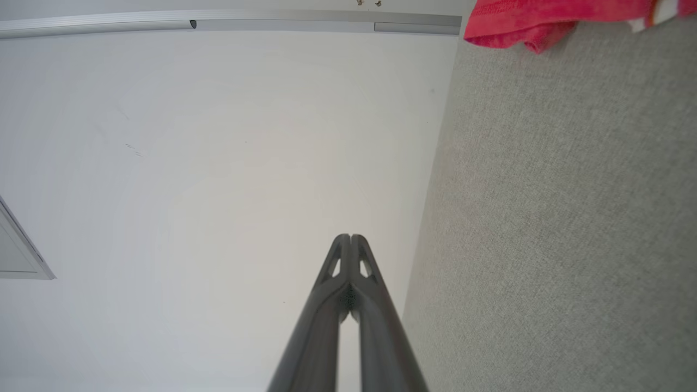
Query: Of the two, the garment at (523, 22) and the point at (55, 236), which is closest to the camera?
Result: the garment at (523, 22)
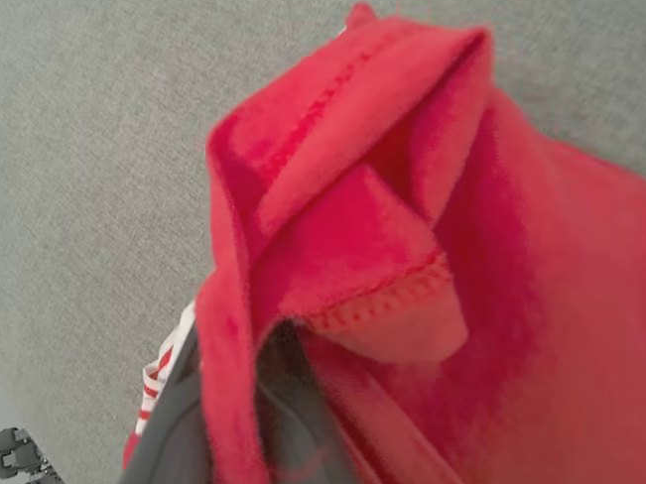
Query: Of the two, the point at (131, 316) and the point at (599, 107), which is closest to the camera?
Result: the point at (599, 107)
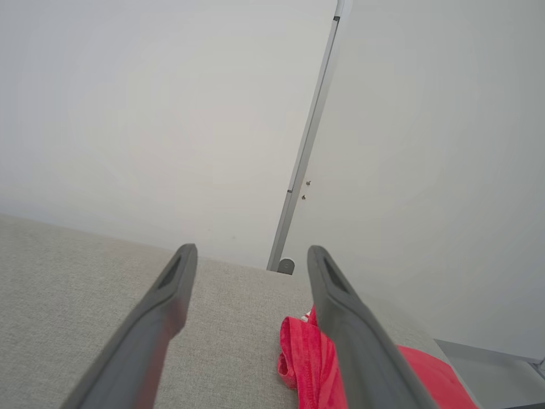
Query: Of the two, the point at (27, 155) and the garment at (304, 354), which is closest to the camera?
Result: the garment at (304, 354)
